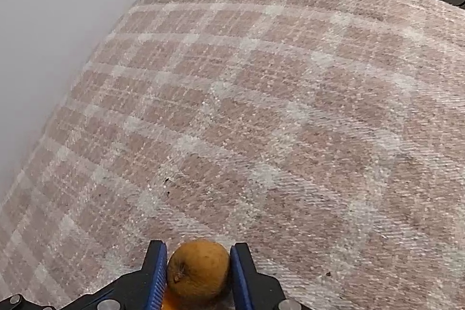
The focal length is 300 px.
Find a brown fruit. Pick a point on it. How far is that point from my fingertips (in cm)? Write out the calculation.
Where the fingertips would meet: pixel (197, 257), depth ≈ 12.9 cm
Brown fruit: pixel (196, 274), depth ≈ 11.3 cm
Ahead = object depth - fingertip depth = 11.3 - 12.9 = -1.6 cm
Right of the fingertips ≈ 0.0 cm
Down from the fingertips ≈ 0.3 cm
Straight-line distance = √(ahead² + right² + down²) = √((-1.6)² + 0.0² + 0.3²) = 1.6 cm
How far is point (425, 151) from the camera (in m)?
0.10
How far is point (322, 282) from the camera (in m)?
0.11
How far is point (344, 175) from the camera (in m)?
0.12
